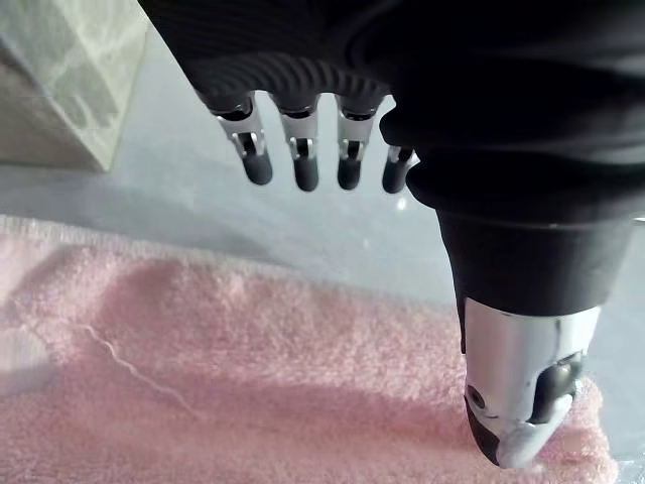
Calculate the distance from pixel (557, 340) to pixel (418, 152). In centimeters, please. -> 4.7 cm
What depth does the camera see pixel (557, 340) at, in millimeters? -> 62 mm
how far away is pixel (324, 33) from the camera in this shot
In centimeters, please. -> 6.0 cm
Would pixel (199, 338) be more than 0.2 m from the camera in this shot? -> no
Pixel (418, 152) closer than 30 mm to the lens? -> no
